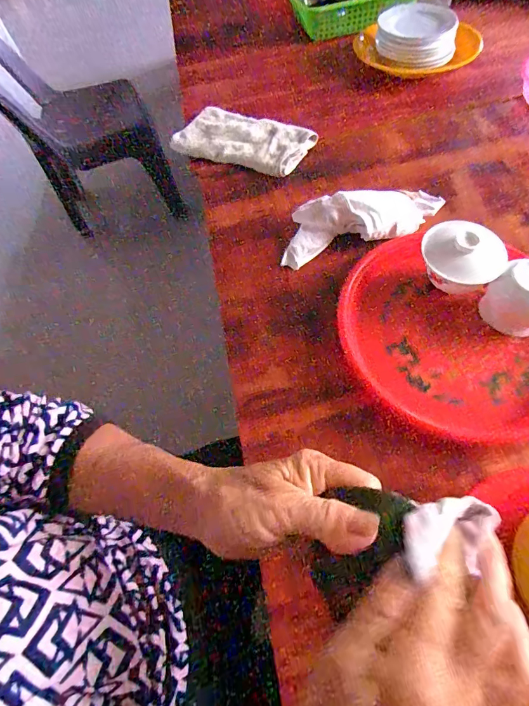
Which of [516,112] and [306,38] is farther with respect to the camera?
[306,38]

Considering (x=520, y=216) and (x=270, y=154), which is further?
(x=270, y=154)

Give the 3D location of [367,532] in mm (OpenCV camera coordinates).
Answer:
(57, 90, 232)

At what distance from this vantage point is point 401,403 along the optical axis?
409mm

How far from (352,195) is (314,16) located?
571 millimetres

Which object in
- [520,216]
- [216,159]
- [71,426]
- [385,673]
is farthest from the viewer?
[216,159]

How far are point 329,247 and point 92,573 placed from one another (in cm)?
40.6

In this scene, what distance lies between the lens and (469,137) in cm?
56.3

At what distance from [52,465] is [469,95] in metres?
0.79

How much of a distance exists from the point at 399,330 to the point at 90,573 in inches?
13.71

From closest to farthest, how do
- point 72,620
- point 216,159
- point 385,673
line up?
point 385,673 < point 72,620 < point 216,159

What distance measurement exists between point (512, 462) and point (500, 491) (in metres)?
0.03

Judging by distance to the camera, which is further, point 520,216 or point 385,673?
point 520,216

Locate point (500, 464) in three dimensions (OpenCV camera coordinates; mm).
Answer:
(218, 94, 373)

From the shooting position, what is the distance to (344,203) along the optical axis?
0.48 metres

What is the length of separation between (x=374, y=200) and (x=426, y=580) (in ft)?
1.38

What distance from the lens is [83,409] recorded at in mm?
358

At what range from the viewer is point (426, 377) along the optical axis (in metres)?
0.42

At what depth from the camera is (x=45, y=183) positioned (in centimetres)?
180.3

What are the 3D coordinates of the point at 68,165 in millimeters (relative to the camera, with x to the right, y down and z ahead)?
(-546, -542, 1085)

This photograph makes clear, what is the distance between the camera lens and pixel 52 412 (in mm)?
339

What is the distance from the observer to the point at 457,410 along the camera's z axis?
15.62 inches

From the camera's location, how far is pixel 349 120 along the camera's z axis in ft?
2.10
